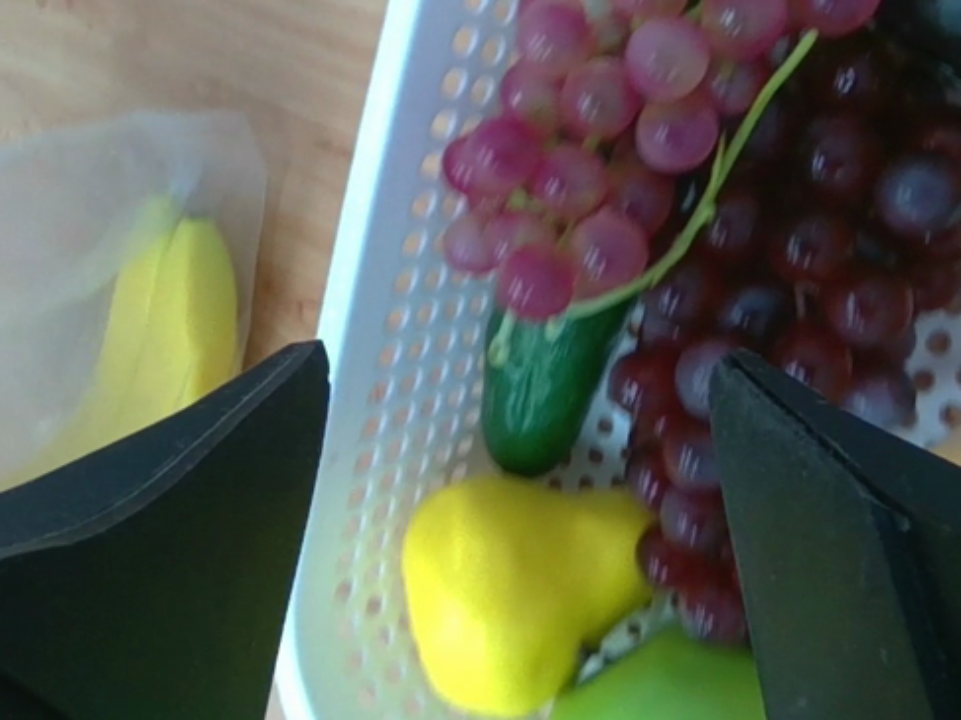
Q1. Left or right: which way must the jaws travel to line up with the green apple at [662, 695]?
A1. For the green apple at [662, 695], it's right.

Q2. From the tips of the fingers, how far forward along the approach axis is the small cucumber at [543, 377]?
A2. 57 millimeters.

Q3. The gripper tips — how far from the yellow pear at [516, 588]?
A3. 118 millimeters away.

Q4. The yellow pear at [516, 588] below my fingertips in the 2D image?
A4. Yes.

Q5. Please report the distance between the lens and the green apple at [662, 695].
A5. Looks like 222 millimeters.

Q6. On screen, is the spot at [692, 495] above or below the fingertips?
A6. The spot at [692, 495] appears below the fingertips in the photo.

